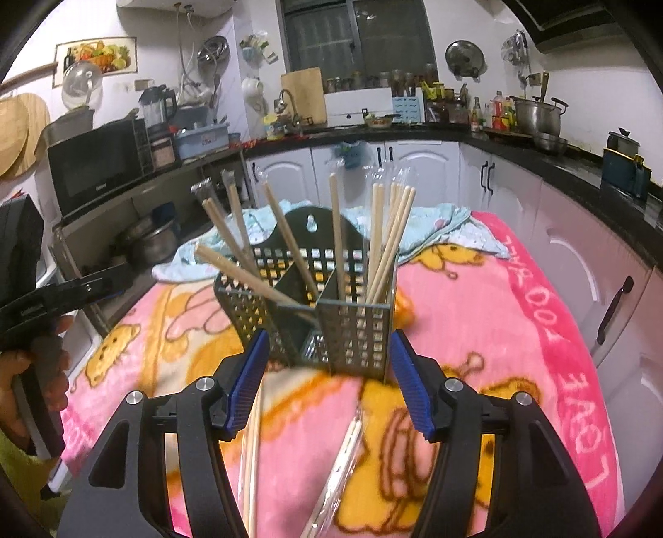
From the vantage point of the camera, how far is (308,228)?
25.8 cm

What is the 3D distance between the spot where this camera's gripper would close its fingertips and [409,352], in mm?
45

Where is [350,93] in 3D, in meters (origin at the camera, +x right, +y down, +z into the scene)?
(0.154, -1.294, 1.518)

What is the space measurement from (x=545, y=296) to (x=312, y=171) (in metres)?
1.320

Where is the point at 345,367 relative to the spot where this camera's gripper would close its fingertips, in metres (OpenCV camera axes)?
(0.016, 0.065, 0.125)

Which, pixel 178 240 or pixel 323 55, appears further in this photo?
pixel 323 55

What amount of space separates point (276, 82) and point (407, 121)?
104.6cm

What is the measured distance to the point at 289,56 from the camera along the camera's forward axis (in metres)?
1.459

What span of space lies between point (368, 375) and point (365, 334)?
69 millimetres

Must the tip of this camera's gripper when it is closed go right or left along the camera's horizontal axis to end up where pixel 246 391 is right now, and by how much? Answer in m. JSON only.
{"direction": "left", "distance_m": 0.032}

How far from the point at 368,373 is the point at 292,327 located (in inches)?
3.67

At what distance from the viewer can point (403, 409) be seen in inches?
8.41

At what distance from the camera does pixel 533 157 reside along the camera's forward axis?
1.391 feet

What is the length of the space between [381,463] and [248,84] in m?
2.034

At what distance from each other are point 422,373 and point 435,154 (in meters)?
1.359

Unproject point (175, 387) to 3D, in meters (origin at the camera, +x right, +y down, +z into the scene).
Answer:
(-0.196, 0.149, 0.257)

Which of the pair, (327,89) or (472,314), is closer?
(472,314)

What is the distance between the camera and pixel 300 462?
0.180 meters

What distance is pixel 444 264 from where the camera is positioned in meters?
0.405

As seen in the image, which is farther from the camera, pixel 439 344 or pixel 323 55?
pixel 323 55

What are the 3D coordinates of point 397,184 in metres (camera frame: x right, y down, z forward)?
(0.062, -0.080, 0.220)

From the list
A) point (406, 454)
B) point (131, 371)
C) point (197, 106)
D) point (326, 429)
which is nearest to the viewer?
point (406, 454)

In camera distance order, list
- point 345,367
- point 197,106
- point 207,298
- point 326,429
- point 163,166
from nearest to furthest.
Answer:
point 326,429, point 345,367, point 207,298, point 163,166, point 197,106

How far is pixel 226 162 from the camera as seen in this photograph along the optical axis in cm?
141.4

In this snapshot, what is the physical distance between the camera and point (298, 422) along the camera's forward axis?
8.55 inches

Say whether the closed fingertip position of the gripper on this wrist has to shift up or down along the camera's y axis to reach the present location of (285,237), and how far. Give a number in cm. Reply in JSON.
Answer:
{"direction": "up", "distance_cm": 7.2}

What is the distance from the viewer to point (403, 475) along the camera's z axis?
0.157 meters
